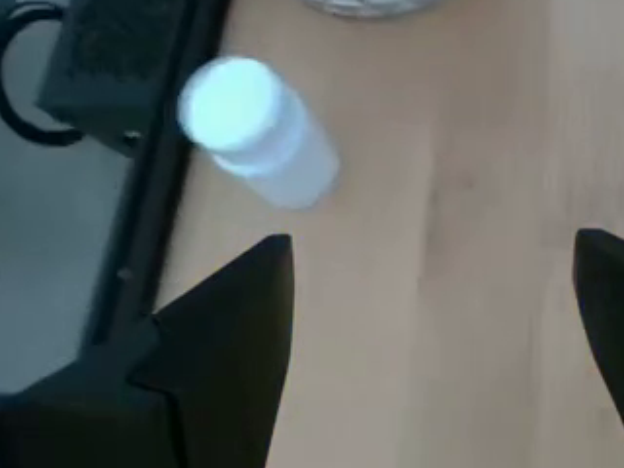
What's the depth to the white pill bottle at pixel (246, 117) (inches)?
8 in or so.
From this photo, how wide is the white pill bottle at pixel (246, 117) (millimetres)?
Around 38 mm, I'd say.
